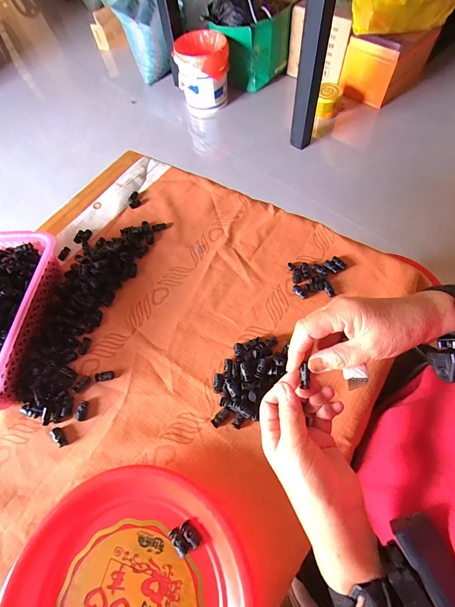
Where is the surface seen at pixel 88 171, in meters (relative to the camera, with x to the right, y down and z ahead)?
(-0.641, -0.605, 1.341)

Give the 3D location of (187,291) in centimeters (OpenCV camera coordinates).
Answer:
(-6.8, -2.1, 50.2)

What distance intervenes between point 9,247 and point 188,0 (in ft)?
6.027

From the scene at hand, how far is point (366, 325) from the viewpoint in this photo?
0.266 m

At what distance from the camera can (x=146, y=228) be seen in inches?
22.15

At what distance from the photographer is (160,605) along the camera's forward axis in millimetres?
304

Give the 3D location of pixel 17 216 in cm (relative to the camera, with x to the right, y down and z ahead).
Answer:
(-92.6, -38.2, 128.8)

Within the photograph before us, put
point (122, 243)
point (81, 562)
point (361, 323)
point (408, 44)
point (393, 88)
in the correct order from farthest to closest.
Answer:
point (393, 88) → point (408, 44) → point (122, 243) → point (81, 562) → point (361, 323)

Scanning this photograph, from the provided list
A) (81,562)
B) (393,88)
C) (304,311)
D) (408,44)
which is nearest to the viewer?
(81,562)

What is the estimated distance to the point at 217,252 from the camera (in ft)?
1.747

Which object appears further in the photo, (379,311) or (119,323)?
(119,323)

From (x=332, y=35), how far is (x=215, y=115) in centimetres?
65.1

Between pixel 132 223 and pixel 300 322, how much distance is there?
436mm

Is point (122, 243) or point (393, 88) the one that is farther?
point (393, 88)

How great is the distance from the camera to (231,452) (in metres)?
0.383

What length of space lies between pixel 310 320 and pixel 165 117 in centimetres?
183.9

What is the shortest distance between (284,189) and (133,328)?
3.496 feet

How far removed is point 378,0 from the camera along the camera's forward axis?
1.234 meters

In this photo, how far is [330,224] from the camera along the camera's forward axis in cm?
123.4

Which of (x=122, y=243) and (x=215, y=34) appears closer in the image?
(x=122, y=243)

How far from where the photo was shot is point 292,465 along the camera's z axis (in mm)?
255

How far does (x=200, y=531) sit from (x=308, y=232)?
47.8cm

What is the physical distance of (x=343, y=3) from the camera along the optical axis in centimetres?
136.2
